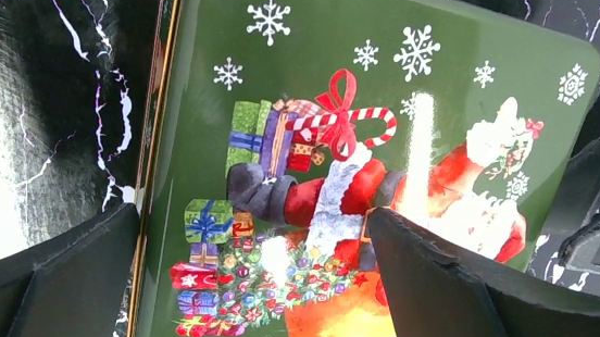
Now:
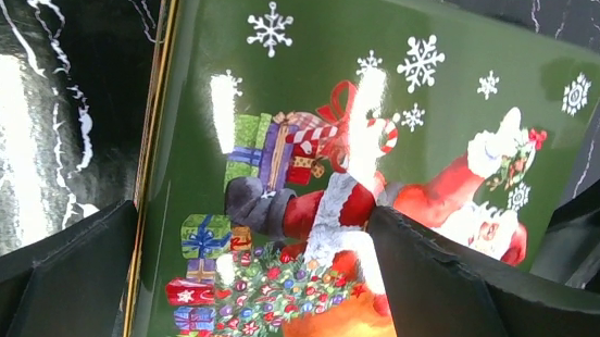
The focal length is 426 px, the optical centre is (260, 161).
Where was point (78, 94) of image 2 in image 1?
[120, 76]
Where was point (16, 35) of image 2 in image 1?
[63, 19]
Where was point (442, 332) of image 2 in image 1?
on the gripper
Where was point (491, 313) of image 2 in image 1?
on the gripper
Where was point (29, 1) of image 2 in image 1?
out of view
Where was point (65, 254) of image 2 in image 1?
on the gripper
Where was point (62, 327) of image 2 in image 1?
on the gripper
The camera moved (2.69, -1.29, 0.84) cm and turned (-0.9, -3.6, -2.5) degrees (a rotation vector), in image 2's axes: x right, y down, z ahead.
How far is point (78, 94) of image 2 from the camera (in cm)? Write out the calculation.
Same point in image 1: (120, 76)
Lens distortion: small
Without the rotation = (120, 76) rotated by (0.9, 3.6, 2.5) degrees = (153, 65)
Parallax in x = 153 - 78 = 75 px
Pixels from centre = 153 - 260 = -107 px
Depth = (focal length * move right - pixels from centre * move ahead) / parallax = (426 * 2.69 - (-107) * 0.84) / 75 = (1145.94 - (-89.88)) / 75 = 1235.82 / 75 = 16.5 cm
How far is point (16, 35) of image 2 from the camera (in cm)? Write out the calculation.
Same point in image 1: (63, 19)
Lens distortion: small
Without the rotation = (63, 19) rotated by (0.9, 3.6, 2.5) degrees = (100, 8)
Parallax in x = 100 - 16 = 84 px
Pixels from centre = 100 - 260 = -160 px
Depth = (focal length * move right - pixels from centre * move ahead) / parallax = (426 * 2.69 - (-160) * 0.84) / 84 = (1145.94 - (-134.4)) / 84 = 1280.34 / 84 = 15.2 cm
